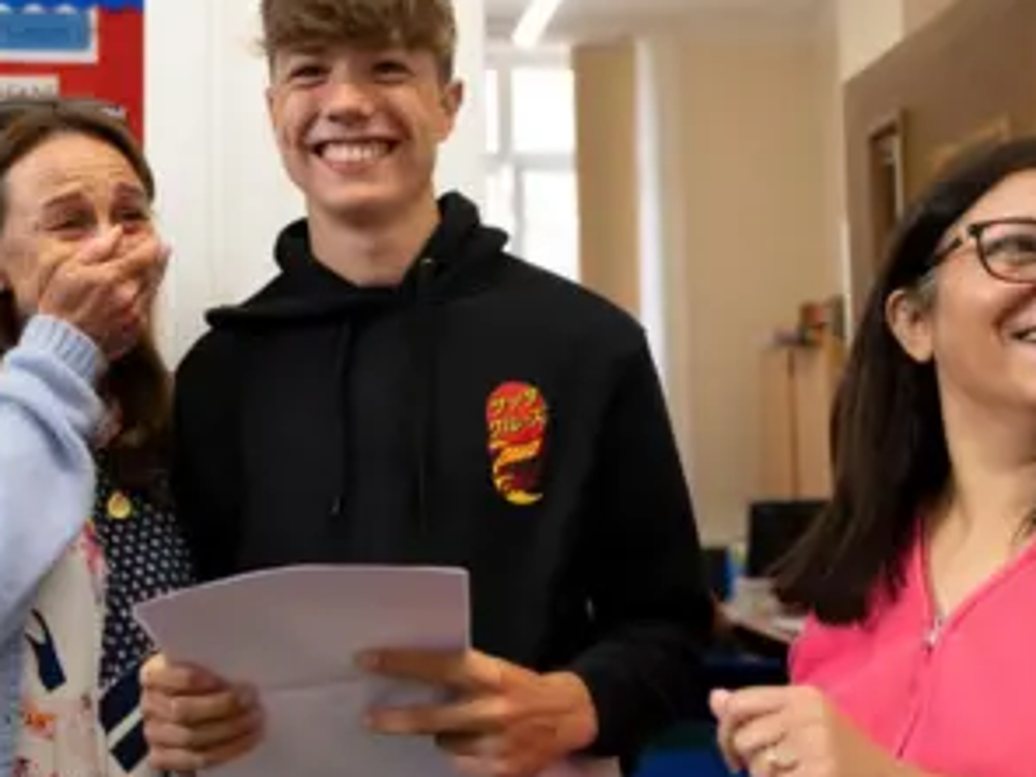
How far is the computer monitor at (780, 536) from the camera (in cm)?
439.5
